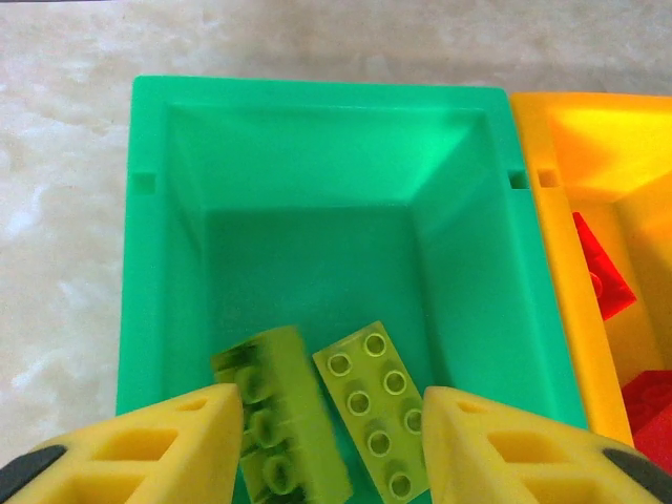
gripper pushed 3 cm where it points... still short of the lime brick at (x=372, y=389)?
yep
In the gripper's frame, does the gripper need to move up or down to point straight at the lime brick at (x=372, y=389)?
down
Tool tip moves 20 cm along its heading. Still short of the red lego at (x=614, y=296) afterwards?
nope
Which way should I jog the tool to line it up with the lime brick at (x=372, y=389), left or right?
right
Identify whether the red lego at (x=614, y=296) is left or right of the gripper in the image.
right
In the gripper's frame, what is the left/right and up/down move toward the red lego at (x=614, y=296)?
12.9 cm to the right; 2.7 cm down
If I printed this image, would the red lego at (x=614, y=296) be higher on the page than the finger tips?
yep
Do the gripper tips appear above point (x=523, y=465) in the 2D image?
yep
